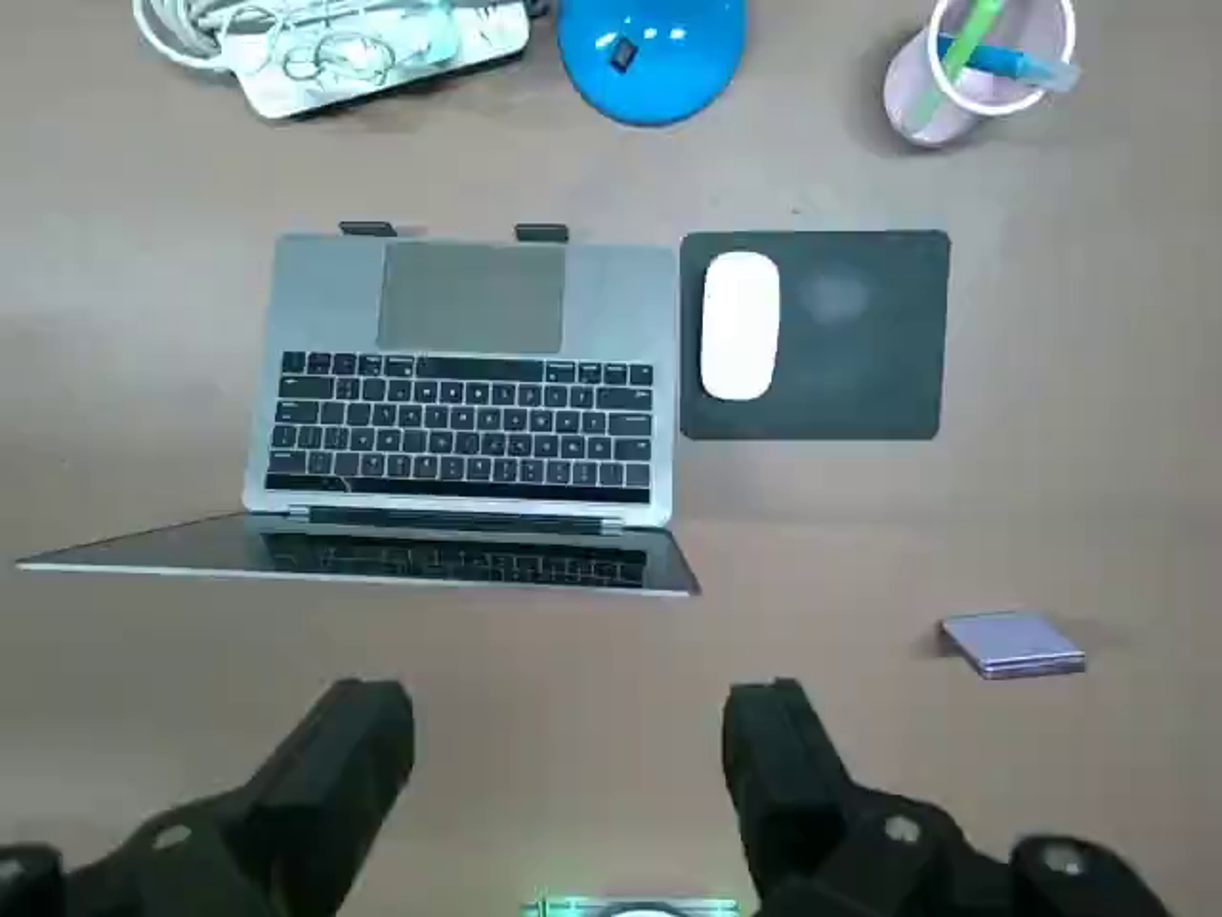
Is the laptop found to the left or right of the white mouse in this wrist-cam image?
Left.
Is the white mouse narrow enough to fit in the gripper, which opens to 4 cm? Reply YES or NO.
NO.
